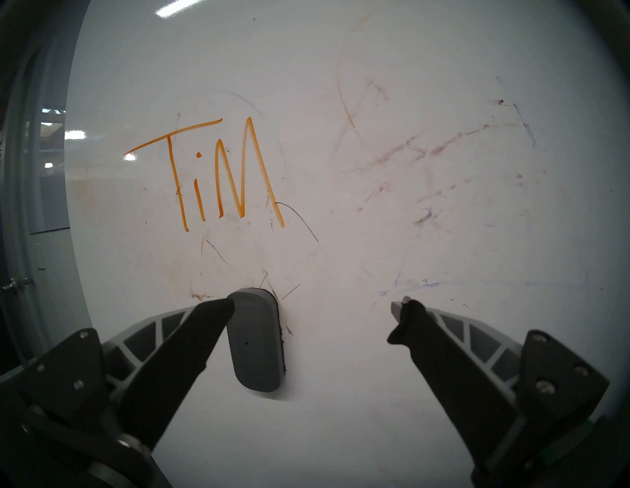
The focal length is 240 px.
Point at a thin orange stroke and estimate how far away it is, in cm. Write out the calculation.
Position in the image: (167, 136)
Opposite edges: (168, 135), (186, 231)
Size in pixels = sqrt((186 - 168)^2 + (231 - 135)^2) = 98 px
Actual size: about 11.6 cm
Distance from the camera = focal length * actual size / size in pixels = 240 * 11.6 / 98 = 28.4 cm
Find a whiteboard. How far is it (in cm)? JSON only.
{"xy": [443, 146], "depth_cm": 19.9}
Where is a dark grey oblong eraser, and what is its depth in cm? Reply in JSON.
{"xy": [252, 327], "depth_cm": 25.0}
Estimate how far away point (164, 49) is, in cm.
24.6
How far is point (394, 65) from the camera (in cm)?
19.6
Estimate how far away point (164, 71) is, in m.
0.251
